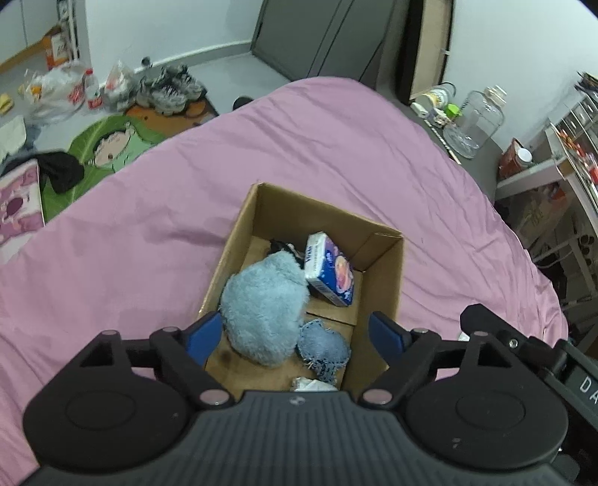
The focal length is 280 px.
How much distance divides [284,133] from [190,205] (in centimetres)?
18.9

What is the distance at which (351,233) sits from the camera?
0.27 meters

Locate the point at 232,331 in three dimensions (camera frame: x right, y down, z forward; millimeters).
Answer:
(-53, 67, 218)

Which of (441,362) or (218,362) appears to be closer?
(441,362)

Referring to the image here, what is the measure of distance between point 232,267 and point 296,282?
0.189 feet

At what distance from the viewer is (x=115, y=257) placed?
261 millimetres

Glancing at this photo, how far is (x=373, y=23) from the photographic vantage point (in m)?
0.80

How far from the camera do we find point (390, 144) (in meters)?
0.46

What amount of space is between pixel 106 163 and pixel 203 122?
0.40m

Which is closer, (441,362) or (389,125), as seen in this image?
(441,362)

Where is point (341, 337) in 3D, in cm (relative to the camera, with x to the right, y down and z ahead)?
(4.6, 9.1, 27.5)

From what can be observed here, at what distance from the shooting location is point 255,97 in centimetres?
111.2

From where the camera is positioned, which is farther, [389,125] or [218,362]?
[389,125]

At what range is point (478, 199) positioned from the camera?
47.4 centimetres

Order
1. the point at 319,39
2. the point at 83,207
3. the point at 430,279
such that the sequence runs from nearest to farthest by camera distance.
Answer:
the point at 83,207 → the point at 430,279 → the point at 319,39

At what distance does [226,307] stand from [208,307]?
0.076 feet

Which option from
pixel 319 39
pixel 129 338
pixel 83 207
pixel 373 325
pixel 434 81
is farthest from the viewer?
pixel 319 39

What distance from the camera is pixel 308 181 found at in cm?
37.4

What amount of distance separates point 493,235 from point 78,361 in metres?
0.59

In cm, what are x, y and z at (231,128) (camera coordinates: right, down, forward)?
(-9.7, -18.2, 38.3)

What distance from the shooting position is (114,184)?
29.4cm

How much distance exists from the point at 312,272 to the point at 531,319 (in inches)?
19.89

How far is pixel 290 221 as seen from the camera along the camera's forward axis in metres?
0.28
